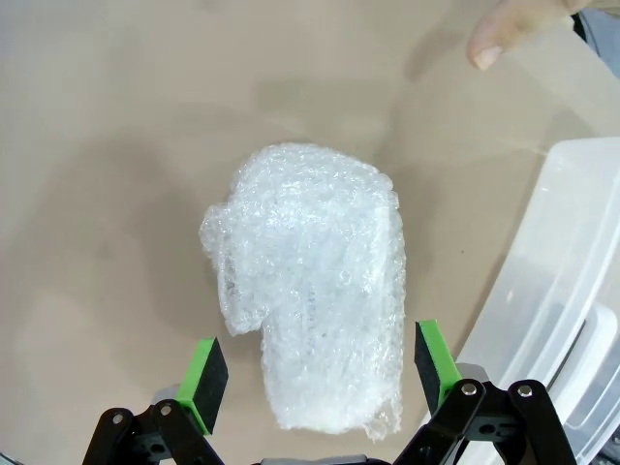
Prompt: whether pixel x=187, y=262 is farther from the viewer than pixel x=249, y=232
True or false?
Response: True

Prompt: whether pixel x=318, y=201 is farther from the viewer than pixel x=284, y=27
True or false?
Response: False

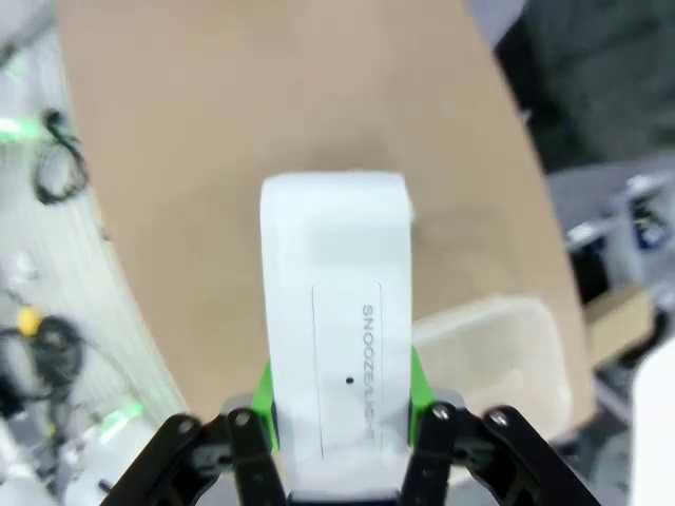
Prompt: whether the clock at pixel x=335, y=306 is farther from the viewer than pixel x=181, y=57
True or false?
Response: False

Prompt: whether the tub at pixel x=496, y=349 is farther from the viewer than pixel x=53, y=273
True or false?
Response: False

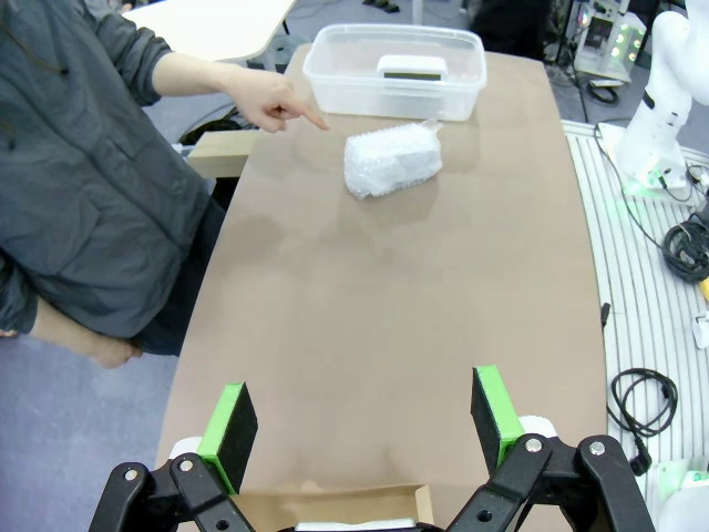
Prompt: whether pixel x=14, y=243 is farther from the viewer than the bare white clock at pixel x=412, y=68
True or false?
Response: False

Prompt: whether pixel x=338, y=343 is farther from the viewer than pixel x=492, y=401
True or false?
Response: True

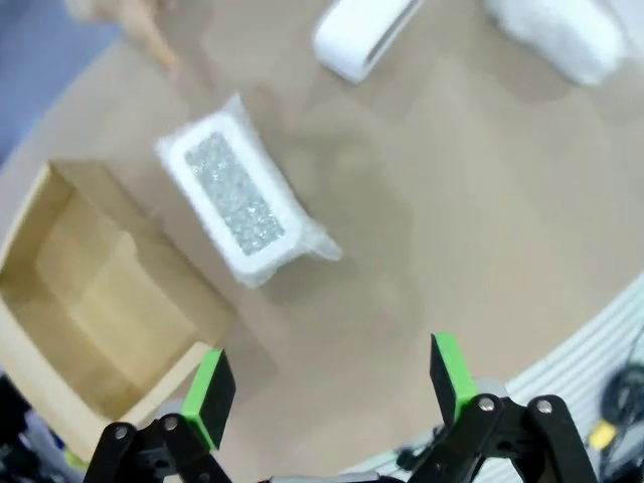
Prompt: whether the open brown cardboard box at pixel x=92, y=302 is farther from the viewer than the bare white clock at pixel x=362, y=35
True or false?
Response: True

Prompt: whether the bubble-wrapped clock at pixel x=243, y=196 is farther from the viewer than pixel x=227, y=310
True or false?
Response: False

